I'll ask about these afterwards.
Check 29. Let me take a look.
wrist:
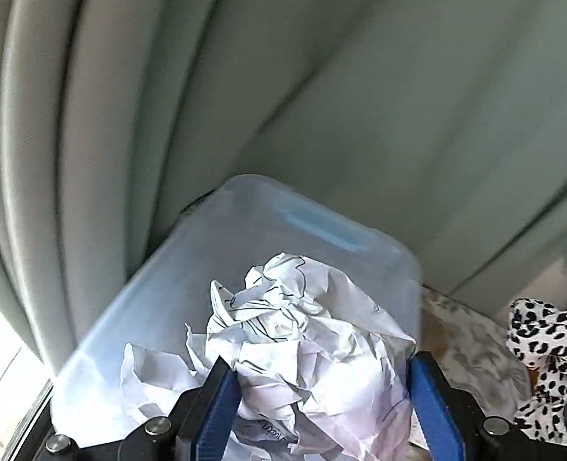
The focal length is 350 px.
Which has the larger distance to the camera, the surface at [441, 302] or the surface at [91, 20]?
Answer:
The surface at [441, 302].
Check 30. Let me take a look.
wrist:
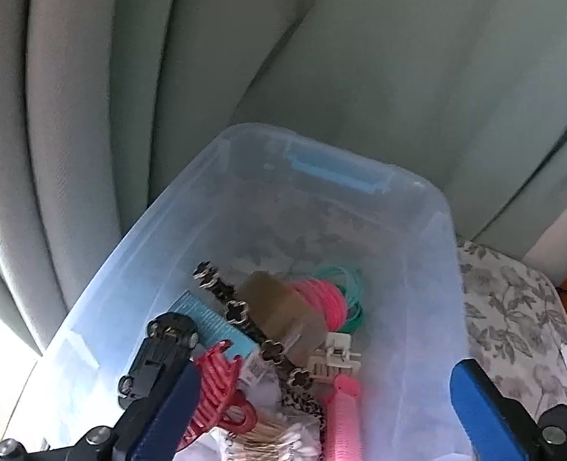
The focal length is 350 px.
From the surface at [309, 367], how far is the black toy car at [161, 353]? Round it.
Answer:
About 13cm.
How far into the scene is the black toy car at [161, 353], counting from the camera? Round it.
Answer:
About 20cm.
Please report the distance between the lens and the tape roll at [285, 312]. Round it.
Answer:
About 26cm.
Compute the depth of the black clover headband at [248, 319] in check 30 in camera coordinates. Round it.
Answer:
About 22cm.
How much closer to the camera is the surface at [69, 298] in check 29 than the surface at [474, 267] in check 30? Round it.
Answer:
23cm.
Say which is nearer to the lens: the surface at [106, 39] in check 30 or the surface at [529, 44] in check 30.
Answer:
The surface at [106, 39] in check 30.
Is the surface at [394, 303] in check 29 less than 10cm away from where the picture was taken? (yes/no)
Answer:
No.
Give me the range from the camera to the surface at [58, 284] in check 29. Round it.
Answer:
About 23cm.
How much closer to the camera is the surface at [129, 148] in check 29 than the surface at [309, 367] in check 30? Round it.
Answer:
5cm.
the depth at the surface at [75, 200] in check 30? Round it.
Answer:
About 20cm.
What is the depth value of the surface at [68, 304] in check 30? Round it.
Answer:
About 24cm.
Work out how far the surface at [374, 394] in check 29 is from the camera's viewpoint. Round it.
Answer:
About 9cm.
